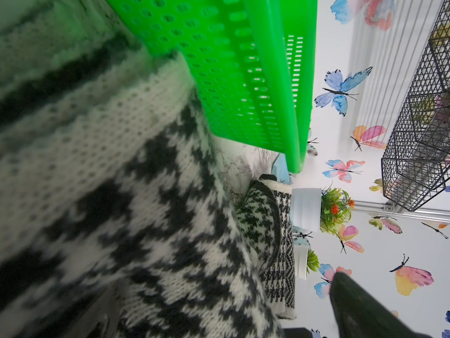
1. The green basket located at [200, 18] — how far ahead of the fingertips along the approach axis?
4.5 centimetres
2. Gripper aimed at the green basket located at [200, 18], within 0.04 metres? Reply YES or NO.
NO
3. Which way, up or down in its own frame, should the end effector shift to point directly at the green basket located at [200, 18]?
up
